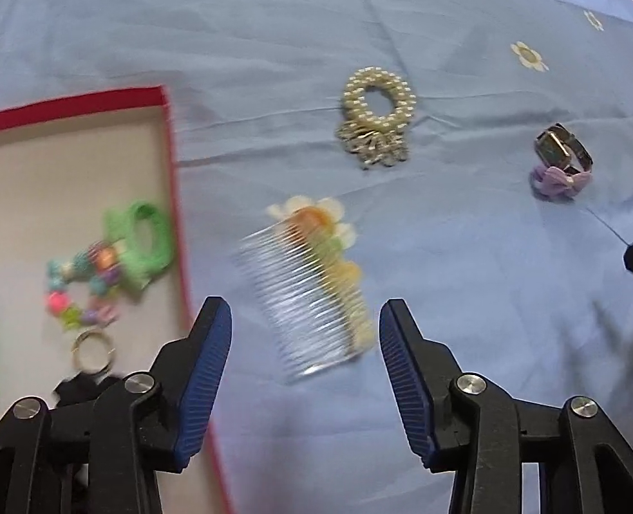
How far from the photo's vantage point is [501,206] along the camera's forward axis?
10.57 inches

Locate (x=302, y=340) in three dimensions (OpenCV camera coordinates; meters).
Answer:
(-0.007, 0.044, 0.206)

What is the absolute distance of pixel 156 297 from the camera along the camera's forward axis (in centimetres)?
19.8

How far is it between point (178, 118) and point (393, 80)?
0.544ft

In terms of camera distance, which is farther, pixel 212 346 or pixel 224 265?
pixel 224 265

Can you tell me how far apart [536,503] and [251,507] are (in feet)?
0.548

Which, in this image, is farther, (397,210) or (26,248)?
(397,210)

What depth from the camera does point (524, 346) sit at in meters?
0.226

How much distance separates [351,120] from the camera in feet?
0.880

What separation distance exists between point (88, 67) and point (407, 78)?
26.1 cm

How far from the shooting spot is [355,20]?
316 mm

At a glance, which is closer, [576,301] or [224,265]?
[224,265]

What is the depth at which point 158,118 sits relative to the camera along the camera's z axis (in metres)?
0.238

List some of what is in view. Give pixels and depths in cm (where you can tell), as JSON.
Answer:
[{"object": "beaded charm chain", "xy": [110, 260]}, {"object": "pearl scrunchie", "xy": [378, 105], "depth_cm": 28.1}, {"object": "purple bow", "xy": [561, 183], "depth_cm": 26.9}, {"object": "clear flower comb", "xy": [316, 299]}]

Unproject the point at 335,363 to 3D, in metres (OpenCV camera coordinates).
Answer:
(0.010, 0.056, 0.204)

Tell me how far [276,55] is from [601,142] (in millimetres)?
344

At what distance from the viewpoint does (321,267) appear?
22.1 cm

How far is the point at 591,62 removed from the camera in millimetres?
401
